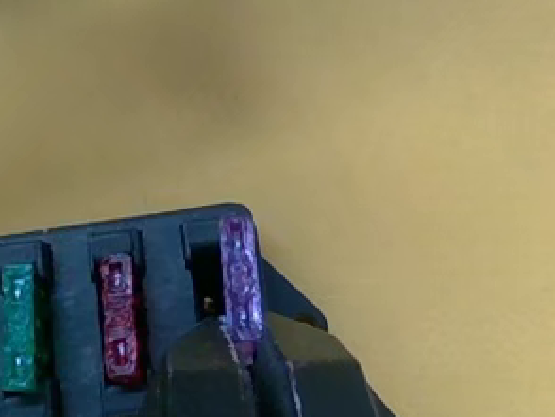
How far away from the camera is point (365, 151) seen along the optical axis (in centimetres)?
15.8

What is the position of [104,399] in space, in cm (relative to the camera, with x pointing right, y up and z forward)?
(-2.7, -3.0, 11.4)

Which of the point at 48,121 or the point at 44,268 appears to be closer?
the point at 44,268

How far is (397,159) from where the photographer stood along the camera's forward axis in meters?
0.157

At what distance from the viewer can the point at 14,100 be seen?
16.0 cm

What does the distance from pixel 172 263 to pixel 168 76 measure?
56mm

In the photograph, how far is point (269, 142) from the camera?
0.158 metres

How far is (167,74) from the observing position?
0.535 feet

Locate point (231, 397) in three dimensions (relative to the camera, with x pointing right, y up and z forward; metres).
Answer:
(-0.005, -0.019, 0.072)

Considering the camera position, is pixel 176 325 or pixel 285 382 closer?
pixel 285 382

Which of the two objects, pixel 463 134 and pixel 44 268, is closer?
pixel 44 268

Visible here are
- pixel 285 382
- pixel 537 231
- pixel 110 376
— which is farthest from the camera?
pixel 537 231

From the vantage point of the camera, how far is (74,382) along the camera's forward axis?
0.381 ft

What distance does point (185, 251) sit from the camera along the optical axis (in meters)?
0.122

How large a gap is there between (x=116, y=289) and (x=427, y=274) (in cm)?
6.2

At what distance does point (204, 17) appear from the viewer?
0.169 metres

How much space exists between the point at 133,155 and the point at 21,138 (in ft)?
0.082

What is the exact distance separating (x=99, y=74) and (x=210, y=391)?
0.353 feet

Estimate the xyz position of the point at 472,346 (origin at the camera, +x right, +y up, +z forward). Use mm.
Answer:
(36, -26, 141)

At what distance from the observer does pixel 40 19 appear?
0.168m

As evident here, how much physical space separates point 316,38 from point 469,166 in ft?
0.142

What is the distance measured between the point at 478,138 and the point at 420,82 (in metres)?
0.017

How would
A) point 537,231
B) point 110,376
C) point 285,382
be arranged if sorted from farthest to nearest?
1. point 537,231
2. point 110,376
3. point 285,382
